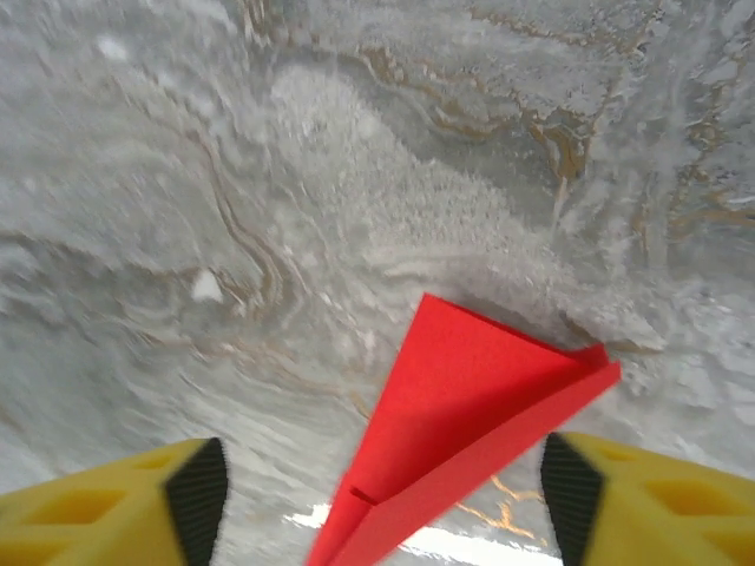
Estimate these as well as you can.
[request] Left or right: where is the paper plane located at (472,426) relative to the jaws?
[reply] right
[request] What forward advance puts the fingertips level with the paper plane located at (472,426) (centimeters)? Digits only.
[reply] 8
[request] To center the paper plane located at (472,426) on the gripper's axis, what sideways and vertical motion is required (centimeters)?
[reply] right: 4; down: 6
